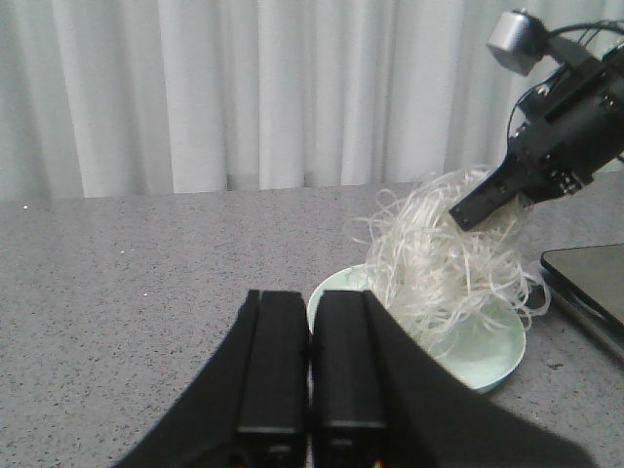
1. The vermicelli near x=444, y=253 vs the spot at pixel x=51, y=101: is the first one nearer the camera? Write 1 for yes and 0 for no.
1
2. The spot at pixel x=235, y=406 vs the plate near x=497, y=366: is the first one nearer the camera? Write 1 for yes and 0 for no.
1
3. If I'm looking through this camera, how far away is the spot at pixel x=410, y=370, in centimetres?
about 7.9 centimetres
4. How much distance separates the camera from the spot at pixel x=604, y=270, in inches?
about 18.8 inches
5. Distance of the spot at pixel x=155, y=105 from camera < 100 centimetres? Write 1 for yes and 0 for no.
1
